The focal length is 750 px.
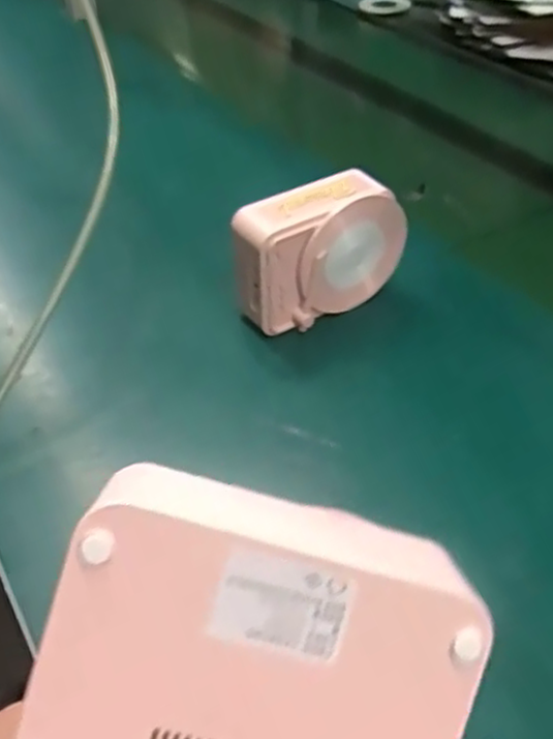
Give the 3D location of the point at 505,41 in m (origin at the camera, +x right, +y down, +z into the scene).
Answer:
(0.324, -0.462, 1.028)

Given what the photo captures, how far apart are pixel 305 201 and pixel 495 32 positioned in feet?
2.124

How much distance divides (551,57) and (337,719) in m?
0.998

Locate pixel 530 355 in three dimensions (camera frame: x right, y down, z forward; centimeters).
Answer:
(19.0, -1.1, 56.0)

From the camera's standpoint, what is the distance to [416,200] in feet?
2.544

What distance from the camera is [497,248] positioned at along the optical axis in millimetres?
718

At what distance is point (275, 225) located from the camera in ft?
1.797

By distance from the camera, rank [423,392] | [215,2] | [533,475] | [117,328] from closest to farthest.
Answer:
[533,475] < [423,392] < [117,328] < [215,2]

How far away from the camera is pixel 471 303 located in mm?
611

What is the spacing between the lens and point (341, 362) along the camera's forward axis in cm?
57.9

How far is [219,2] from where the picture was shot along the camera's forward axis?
1406mm

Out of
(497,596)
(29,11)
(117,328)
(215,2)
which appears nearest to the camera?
(497,596)

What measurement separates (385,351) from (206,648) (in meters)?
0.382

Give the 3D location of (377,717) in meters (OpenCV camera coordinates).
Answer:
(0.031, 0.104, 0.234)

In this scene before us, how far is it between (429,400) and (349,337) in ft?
0.292

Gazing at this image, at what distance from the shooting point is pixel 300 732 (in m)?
0.234

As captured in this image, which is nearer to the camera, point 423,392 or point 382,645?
point 382,645

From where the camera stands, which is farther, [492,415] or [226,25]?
[226,25]

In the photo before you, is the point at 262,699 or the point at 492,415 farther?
the point at 492,415

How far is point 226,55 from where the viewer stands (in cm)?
147.0

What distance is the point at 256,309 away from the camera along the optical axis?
58.7 cm

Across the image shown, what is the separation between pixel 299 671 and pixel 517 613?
242 millimetres

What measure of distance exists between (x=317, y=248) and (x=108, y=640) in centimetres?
37.7
